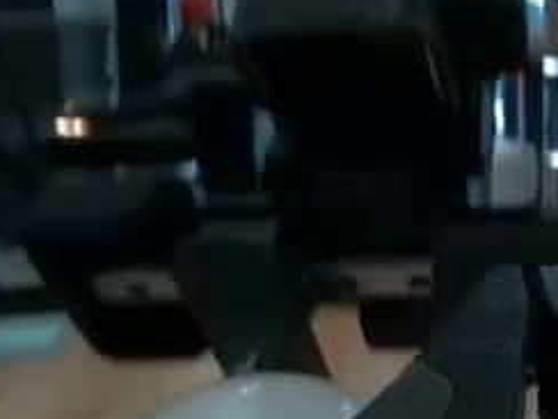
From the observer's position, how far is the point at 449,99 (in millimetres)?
183

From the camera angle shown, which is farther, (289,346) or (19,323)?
(19,323)

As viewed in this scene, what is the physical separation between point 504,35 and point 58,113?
1190 millimetres

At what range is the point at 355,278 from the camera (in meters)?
0.207

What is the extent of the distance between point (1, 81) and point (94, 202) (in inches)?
75.53

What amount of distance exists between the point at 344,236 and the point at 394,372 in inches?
15.69

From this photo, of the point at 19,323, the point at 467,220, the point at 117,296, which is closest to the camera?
the point at 467,220

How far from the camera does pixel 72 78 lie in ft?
6.982

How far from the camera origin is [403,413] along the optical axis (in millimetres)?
65

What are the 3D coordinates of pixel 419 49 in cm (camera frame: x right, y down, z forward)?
(3.2, -3.7, 16.8)

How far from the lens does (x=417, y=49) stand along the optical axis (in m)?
0.168

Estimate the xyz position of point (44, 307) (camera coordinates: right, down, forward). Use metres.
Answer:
(-0.220, 0.094, 0.802)

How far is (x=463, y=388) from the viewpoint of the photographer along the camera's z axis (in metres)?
0.068

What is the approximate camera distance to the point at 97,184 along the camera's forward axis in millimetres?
225

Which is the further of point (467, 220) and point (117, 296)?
point (117, 296)

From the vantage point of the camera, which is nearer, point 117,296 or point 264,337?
point 264,337

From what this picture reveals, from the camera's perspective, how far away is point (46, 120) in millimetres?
1284

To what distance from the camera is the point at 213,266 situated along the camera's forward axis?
197mm

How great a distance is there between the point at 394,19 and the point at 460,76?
3.2 cm

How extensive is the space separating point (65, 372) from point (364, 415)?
2.089ft

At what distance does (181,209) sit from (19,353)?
0.550m

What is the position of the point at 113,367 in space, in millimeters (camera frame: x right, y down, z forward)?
(-130, 128, 666)

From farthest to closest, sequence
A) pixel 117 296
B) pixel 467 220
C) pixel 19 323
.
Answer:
pixel 19 323
pixel 117 296
pixel 467 220
